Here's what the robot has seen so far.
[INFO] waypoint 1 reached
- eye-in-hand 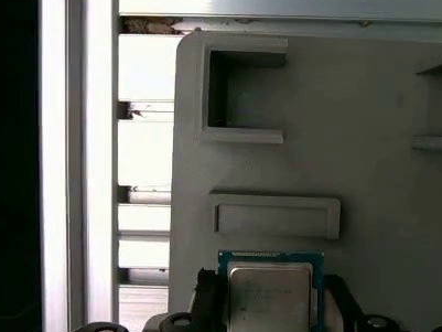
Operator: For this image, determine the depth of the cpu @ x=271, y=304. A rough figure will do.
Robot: roughly 0.15 m
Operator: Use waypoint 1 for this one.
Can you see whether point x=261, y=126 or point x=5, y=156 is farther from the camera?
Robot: point x=5, y=156
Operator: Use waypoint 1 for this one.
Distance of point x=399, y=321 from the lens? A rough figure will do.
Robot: roughly 0.20 m
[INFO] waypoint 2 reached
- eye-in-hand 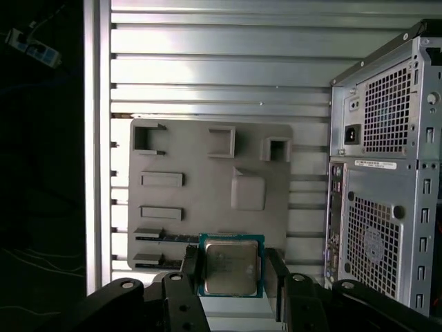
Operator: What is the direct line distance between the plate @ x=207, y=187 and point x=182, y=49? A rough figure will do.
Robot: roughly 0.19 m
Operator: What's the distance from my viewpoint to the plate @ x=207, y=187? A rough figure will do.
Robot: roughly 0.37 m
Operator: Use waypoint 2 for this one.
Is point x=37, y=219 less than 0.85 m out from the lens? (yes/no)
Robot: no
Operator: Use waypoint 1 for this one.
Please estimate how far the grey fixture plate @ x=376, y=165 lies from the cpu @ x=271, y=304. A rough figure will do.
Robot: roughly 0.08 m
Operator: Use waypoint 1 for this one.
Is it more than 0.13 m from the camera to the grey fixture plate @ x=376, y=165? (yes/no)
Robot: yes
